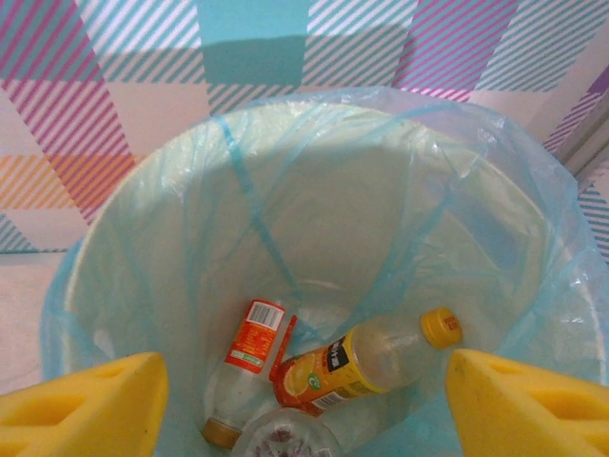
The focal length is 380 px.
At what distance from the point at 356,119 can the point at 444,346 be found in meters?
0.182

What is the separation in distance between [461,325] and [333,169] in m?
0.156

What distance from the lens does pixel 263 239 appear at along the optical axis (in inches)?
13.74

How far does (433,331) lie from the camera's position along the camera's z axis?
28.3cm

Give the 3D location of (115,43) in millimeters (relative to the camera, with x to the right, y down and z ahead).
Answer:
(-150, -152, 301)

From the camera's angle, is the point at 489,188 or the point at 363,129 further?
the point at 363,129

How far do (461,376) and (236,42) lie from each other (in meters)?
0.309

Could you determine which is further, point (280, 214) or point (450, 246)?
point (280, 214)

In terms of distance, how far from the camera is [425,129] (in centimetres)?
25.8

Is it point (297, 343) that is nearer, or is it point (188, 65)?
point (188, 65)

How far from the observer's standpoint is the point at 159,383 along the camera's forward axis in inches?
3.52

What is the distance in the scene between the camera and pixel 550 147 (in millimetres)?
452

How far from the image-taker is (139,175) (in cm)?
21.4

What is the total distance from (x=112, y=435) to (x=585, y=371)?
0.199 metres

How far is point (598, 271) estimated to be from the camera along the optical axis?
0.634ft

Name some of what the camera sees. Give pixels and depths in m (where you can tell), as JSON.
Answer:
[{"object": "yellow cap", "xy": [442, 327], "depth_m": 0.281}, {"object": "clear red-labelled bottle", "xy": [249, 366]}]

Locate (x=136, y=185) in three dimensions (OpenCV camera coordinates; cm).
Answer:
(-9.3, -2.5, 21.2)

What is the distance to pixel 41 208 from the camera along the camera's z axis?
1.487ft
